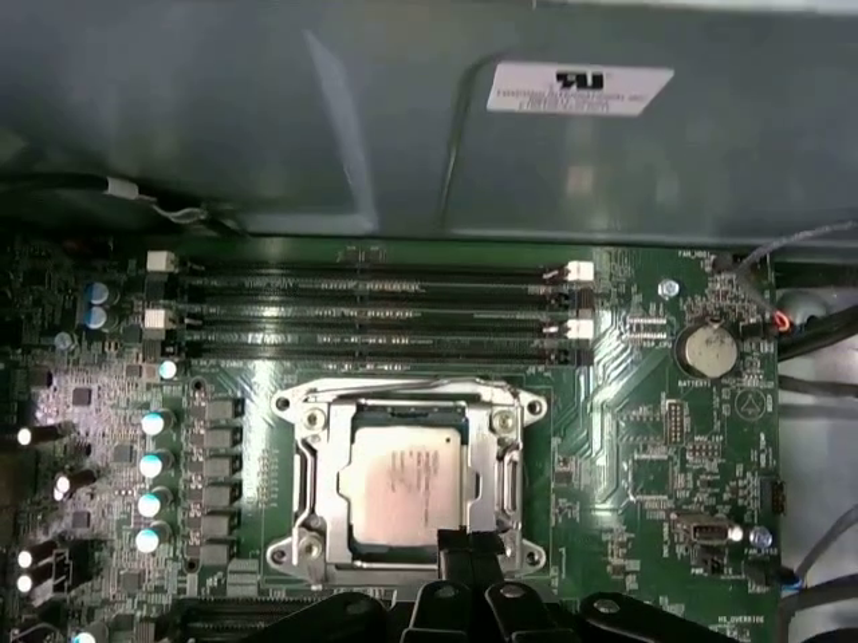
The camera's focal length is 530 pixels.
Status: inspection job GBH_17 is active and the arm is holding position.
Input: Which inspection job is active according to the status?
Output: The active inspection job is GBH_17.
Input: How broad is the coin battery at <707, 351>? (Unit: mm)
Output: 23
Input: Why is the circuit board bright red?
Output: It's green, not red.
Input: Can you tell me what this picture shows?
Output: A gripper reaches over a computer motherboard with a processor in its socket, mounted inside a grey metal case with cables along the side.
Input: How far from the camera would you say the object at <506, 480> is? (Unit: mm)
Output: 193
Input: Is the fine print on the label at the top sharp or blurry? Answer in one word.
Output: Blurry
